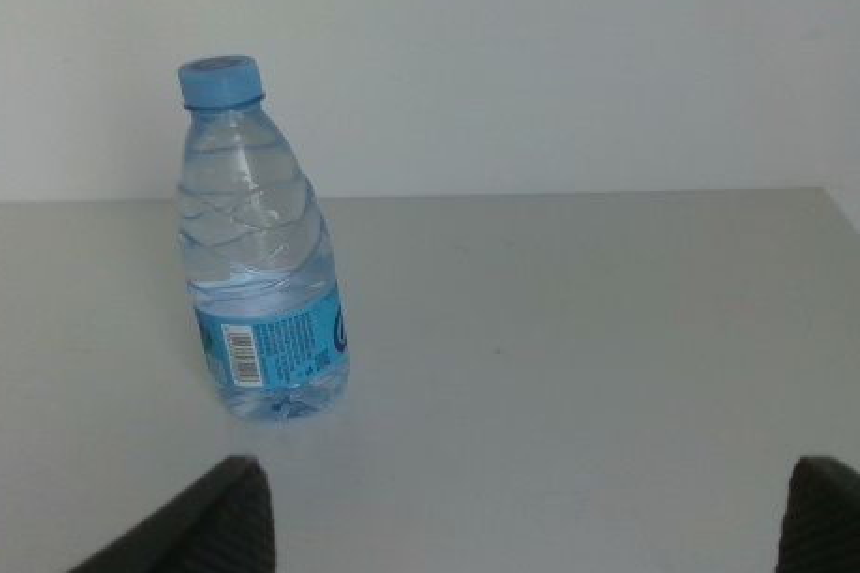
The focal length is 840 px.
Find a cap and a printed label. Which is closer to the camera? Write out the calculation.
Cap: at (220, 79), depth ≈ 33.4 cm
Printed label: at (270, 352), depth ≈ 38.5 cm
Depths: 33.4 < 38.5
Closer: cap
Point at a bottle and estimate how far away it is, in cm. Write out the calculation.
Position in the image: (257, 259)
Edges: (220, 58), (288, 419)
Size in the image = √((288 − 220)² + (419 − 58)²) = 367 px
Physical size ≈ 16.7 cm
Distance = focal length × physical size / size in the image = 840 × 16.7 / 367 = 38.2 cm
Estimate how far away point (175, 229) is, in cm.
62.0
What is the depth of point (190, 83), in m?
0.337
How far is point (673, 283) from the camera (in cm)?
51.7
